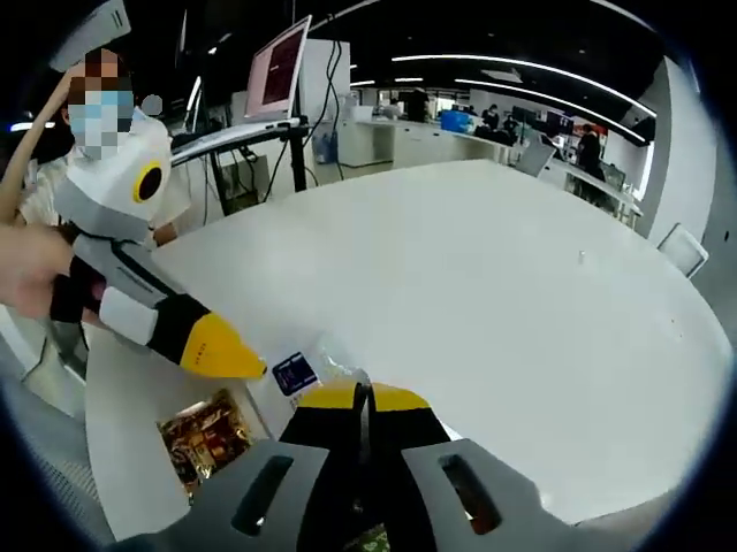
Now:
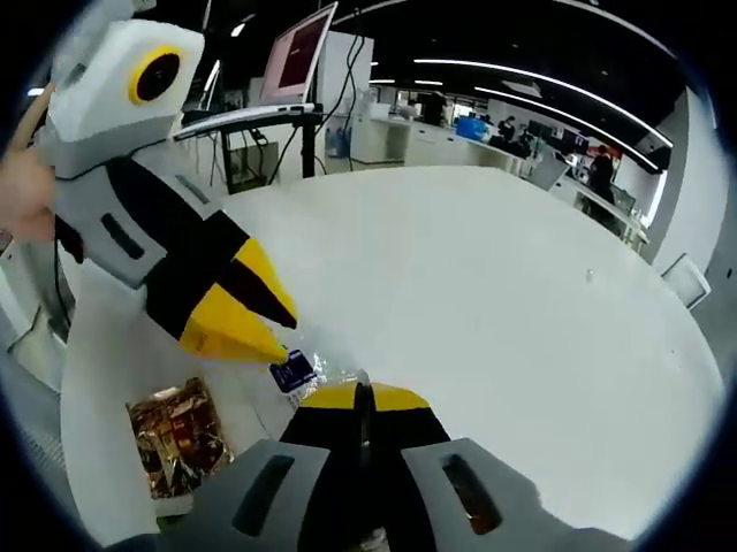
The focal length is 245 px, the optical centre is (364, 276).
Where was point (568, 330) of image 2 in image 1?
[562, 312]
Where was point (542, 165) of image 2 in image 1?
[530, 150]
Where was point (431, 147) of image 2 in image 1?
[417, 144]
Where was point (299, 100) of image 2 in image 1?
[285, 116]
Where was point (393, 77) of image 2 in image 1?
[373, 78]
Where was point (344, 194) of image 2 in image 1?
[338, 204]
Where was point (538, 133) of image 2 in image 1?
[522, 119]
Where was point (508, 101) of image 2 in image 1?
[490, 90]
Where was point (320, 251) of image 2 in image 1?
[322, 262]
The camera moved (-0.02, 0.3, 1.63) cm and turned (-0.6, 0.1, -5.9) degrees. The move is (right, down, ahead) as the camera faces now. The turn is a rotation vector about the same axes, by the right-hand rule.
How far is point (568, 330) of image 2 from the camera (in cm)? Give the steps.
In image 1: (562, 312)
Lens distortion: too large to triangulate
Estimated depth ≈ 16.4 cm
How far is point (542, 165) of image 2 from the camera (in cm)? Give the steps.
In image 1: (530, 150)
Lens distortion: too large to triangulate
Estimated depth ≈ 143.6 cm
